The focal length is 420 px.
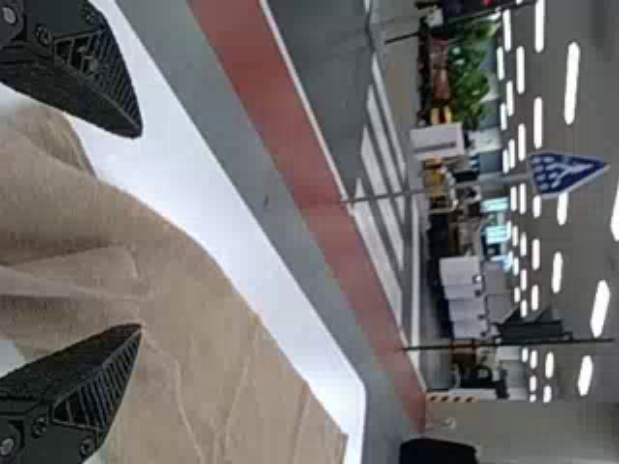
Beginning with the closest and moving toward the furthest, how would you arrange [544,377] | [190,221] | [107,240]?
[107,240] < [190,221] < [544,377]

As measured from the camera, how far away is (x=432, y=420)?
645.3cm

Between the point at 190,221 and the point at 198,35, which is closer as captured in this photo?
the point at 190,221

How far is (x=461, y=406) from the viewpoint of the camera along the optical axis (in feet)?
21.236

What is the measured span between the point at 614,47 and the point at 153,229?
5.721 m

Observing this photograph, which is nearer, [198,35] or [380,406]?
[198,35]

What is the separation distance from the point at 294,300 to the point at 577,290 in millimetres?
7376

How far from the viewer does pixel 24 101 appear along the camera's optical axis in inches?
12.04

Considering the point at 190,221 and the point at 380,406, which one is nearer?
the point at 190,221

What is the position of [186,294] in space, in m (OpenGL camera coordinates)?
(-0.132, -0.067, -0.448)

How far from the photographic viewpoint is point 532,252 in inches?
320.40

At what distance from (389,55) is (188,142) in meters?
7.617

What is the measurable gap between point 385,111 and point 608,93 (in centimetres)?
283.1

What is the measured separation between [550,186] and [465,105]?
6968 millimetres

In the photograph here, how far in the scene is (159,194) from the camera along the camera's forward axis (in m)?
0.432

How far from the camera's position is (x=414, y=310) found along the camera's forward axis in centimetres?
665.4

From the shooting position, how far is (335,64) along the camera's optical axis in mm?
4249

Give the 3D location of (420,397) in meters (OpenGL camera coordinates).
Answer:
(1.669, -2.487, -6.314)

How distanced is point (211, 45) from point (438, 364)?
7578mm

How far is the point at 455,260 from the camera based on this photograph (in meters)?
8.477

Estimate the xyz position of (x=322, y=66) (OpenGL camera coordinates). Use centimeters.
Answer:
(11.3, 151.2, -381.4)

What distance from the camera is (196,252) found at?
0.459 meters

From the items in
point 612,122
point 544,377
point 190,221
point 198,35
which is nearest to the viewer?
point 190,221
